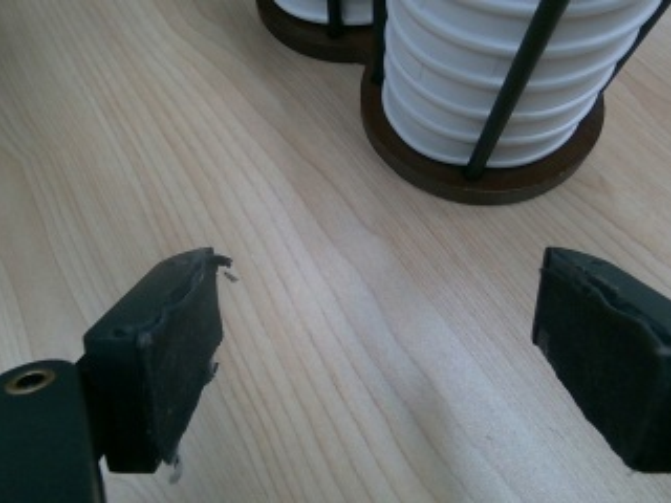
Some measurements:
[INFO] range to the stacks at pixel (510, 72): 13 cm.
